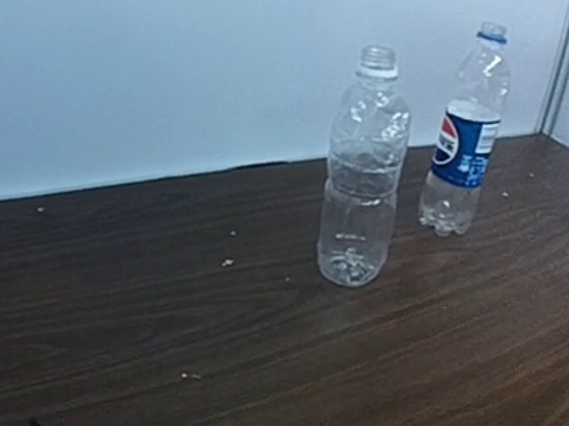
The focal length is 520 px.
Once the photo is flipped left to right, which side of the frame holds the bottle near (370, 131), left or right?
left

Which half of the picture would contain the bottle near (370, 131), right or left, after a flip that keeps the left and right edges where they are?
right

